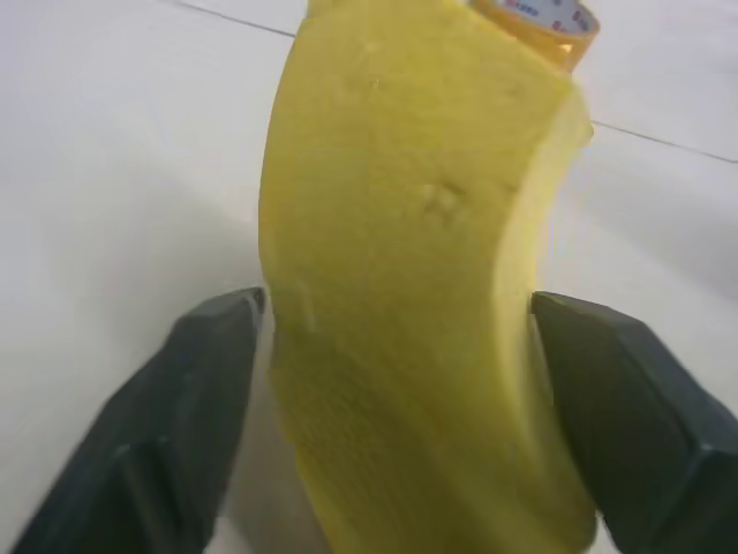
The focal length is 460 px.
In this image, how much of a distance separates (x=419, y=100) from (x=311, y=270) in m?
0.033

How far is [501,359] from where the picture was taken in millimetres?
70

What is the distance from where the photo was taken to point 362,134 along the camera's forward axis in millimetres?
74

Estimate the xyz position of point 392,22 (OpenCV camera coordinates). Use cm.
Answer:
(0.4, -4.4, 7.7)

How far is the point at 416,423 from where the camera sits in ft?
0.238

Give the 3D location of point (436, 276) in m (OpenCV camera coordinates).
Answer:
(0.010, 0.000, 0.069)

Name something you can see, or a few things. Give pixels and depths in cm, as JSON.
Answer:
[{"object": "tilted yellow sponge block", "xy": [415, 290], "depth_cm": 7.1}]

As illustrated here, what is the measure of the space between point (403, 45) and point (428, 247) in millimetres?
35

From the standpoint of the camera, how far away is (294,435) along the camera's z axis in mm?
88

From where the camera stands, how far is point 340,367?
0.079 metres

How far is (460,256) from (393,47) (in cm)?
3.7

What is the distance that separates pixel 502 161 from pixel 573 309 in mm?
29

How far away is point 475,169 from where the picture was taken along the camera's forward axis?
0.069 meters

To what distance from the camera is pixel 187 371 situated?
0.212ft

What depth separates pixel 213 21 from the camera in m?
0.240
